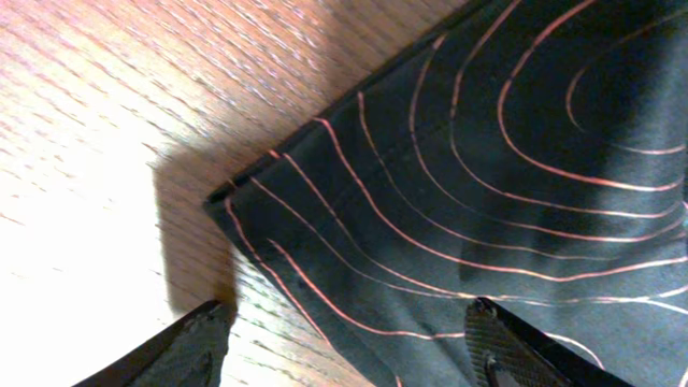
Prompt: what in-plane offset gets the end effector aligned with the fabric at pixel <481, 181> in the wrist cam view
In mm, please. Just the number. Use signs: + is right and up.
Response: 38, 32

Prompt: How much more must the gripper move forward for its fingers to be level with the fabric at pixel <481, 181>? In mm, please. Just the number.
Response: 19

